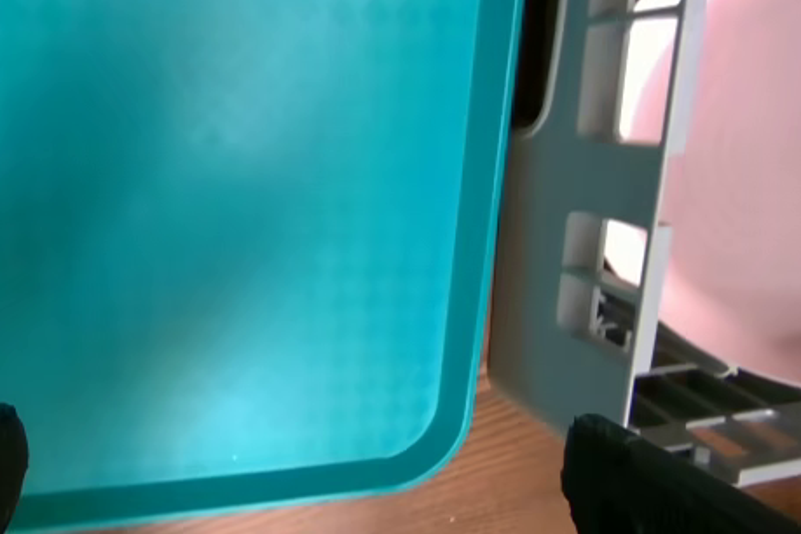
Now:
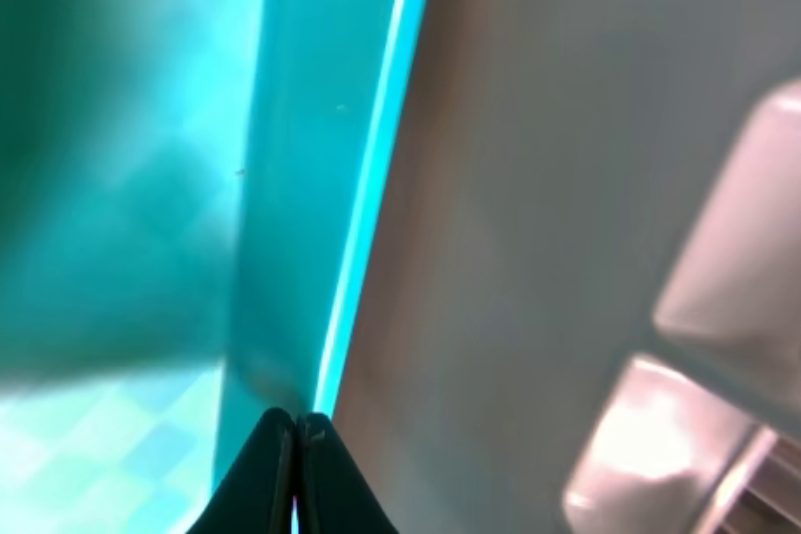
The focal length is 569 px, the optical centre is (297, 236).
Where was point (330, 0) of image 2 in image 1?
[478, 203]
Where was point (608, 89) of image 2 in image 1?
[546, 219]
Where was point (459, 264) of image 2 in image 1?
[524, 270]
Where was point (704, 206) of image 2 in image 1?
[566, 243]
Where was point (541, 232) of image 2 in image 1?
[541, 256]
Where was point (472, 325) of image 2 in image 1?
[530, 288]
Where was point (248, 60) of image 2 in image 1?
[458, 218]
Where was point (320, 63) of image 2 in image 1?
[476, 218]
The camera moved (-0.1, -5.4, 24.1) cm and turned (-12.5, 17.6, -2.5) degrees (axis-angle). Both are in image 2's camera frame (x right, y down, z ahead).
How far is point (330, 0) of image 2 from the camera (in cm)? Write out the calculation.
Match in image 1: (478, 203)
Lens distortion: small
Corrected for the turn = (478, 203) rotated by (12.5, -17.6, 2.5) degrees = (304, 83)
Shift in y = 83 - 0 = 83 px
Pixels from centre = 83 - 236 = -153 px
Depth = (focal length * move down - pixels from centre * move ahead) / shift = (569 * (-5.4) - (-153) * 24.1) / 83 = (-3072.6 - (-3687.3)) / 83 = 614.7 / 83 = 7.4 cm
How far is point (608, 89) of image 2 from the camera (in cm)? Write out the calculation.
Match in image 1: (546, 219)
Lens distortion: small
Corrected for the turn = (546, 219) rotated by (12.5, -17.6, 2.5) degrees = (364, 104)
Shift in x = 364 - 608 = -244 px
Pixels from centre = 364 - 297 = 67 px
Depth = (focal length * move right - pixels from centre * move ahead) / shift = (569 * (-0.1) - 67 * 24.1) / (-244) = (-56.9 - 1614.7) / (-244) = -1671.6 / (-244) = 6.9 cm
